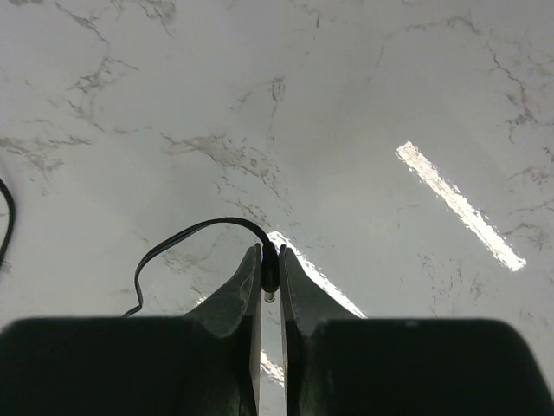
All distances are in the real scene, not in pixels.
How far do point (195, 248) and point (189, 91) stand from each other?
3.86 inches

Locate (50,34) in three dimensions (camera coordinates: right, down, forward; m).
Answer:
(-0.134, -0.104, 0.200)

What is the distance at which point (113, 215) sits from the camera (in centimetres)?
23.0

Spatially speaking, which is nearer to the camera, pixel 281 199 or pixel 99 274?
pixel 281 199

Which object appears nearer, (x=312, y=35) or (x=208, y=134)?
(x=312, y=35)

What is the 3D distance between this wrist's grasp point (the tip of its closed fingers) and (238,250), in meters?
0.071

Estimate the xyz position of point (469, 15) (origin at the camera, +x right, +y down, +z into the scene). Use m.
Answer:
(0.088, -0.088, 0.152)

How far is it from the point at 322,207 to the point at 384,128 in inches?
2.14

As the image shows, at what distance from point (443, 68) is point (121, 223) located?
0.698 feet

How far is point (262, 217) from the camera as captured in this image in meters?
0.206

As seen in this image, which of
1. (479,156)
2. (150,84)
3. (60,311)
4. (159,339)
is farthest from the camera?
(60,311)

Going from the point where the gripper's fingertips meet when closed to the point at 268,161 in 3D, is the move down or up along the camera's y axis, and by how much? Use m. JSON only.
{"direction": "up", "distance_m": 0.048}

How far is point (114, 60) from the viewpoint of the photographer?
0.196 metres

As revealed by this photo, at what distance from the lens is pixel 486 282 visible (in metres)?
0.187

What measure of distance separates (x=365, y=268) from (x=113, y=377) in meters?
0.185

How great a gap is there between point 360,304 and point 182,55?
0.179 m

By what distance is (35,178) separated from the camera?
23.6cm

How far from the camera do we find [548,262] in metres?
0.177

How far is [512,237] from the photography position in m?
0.177

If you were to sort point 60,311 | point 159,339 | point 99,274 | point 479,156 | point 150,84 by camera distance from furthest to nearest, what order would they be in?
point 60,311 > point 99,274 > point 150,84 > point 479,156 > point 159,339

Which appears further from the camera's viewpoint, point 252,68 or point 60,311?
point 60,311

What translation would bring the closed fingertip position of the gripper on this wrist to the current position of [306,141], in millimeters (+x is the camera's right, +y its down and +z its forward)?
(19, -57, 37)

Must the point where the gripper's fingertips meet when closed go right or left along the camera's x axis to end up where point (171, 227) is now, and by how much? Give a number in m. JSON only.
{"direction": "left", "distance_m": 0.066}

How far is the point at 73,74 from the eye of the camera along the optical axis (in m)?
0.205

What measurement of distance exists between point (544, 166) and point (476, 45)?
0.222ft

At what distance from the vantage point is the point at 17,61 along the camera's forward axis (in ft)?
0.690

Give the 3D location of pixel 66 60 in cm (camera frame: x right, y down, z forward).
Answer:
(-12.7, -9.0, 20.3)
